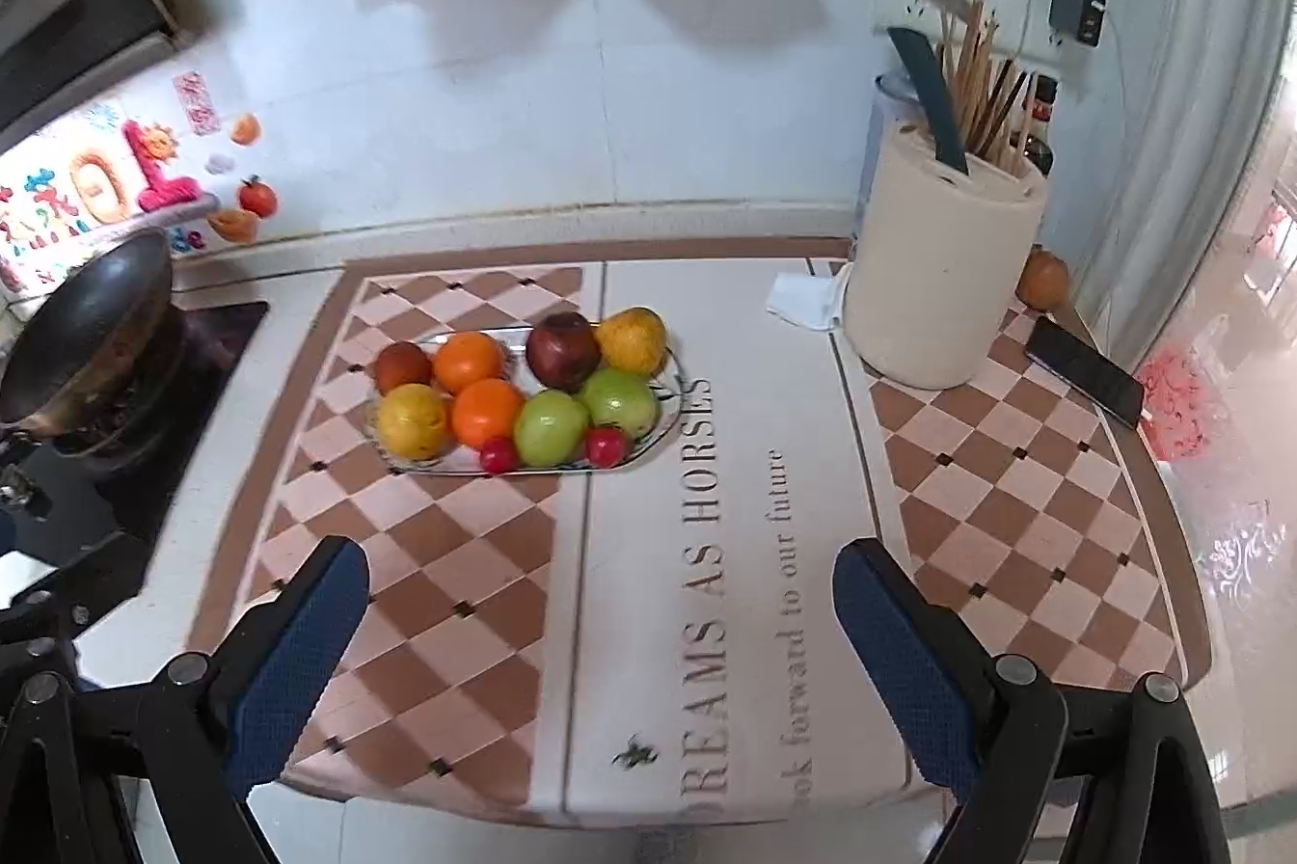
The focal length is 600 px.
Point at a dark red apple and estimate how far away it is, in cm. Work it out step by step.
Position in the image: (562, 344)
Edge pixels: (536, 378), (589, 325)
Apparent span = √((589 − 536)² + (378 − 325)²) = 75 px
Actual span ≈ 6.2 cm
Depth = focal length × actual span / apparent span = 600 × 6.2 / 75 = 49.6 cm
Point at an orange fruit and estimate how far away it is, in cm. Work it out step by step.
Position in the image: (487, 405)
Edge pixels: (471, 448), (498, 378)
Apparent span = √((498 − 471)² + (448 − 378)²) = 75 px
Actual span ≈ 6.0 cm
Depth = focal length × actual span / apparent span = 600 × 6.0 / 75 = 48.0 cm
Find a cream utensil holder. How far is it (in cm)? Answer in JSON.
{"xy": [942, 249], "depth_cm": 38.9}
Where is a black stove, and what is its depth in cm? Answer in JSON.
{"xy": [101, 479], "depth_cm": 49.9}
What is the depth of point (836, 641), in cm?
35.7
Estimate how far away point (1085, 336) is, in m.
0.502
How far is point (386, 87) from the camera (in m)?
0.536
